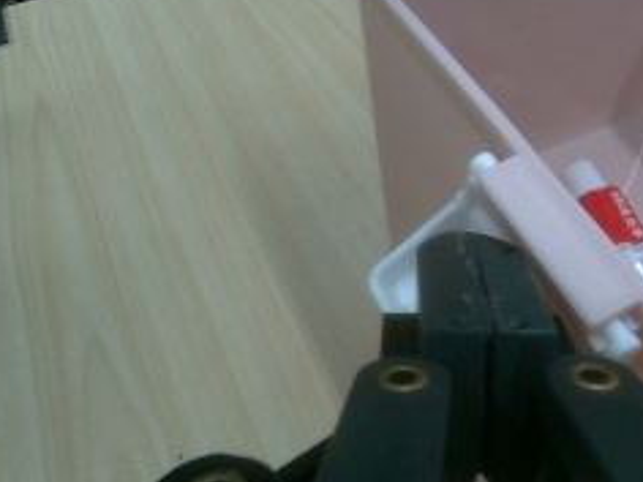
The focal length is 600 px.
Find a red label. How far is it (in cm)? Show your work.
Pixel: (606, 205)
Opposite edges: (595, 192), (636, 240)
Size in the image = √((636 - 595)² + (240 - 192)²) = 63 px
Actual size ≈ 2.4 cm
Depth = focal length × actual size / size in the image = 600 × 2.4 / 63 = 22.9 cm
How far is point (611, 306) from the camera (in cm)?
7.0
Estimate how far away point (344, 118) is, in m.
0.285
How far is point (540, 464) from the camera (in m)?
0.072
